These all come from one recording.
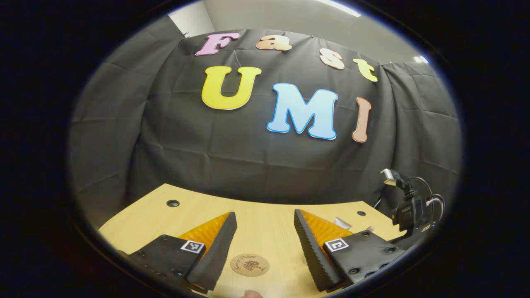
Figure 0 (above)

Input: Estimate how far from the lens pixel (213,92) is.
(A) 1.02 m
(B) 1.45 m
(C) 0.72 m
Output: (C)
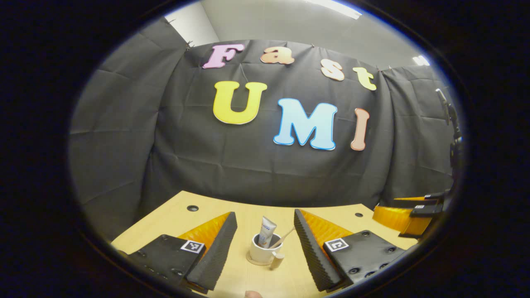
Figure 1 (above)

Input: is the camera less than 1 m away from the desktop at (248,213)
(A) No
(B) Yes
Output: (B)
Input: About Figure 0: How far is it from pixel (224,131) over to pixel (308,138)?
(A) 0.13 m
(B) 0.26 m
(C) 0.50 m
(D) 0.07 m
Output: (C)
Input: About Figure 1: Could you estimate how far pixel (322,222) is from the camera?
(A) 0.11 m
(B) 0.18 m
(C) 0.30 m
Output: (A)
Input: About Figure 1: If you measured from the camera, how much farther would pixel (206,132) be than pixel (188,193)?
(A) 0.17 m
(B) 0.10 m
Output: (A)
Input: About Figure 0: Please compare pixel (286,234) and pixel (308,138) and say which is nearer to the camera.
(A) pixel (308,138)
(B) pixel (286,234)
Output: (B)
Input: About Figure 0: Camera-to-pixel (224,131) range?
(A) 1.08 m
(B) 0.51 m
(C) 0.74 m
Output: (C)
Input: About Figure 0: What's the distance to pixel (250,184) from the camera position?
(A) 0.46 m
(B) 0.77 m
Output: (B)
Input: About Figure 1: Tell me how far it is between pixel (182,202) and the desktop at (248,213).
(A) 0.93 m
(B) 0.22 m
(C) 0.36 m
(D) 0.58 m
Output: (C)
